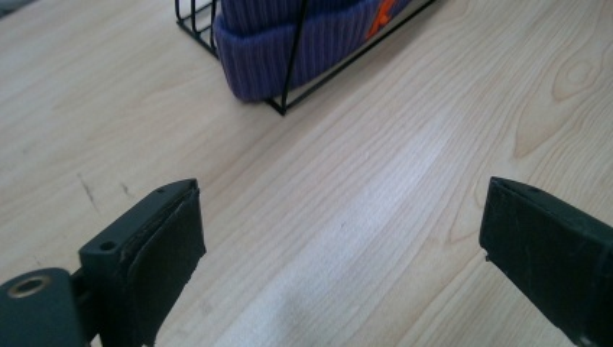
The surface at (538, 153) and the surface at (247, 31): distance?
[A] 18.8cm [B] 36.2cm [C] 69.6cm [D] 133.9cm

A

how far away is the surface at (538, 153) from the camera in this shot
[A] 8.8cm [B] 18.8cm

B

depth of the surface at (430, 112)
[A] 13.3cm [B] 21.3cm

B

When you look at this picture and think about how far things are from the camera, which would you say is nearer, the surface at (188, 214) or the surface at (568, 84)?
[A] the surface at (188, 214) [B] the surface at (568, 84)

A

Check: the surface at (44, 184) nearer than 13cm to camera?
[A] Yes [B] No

B

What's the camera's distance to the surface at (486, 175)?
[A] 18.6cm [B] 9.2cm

A

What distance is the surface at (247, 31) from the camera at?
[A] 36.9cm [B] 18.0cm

B

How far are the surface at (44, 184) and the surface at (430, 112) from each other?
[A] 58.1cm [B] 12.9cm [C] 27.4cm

C

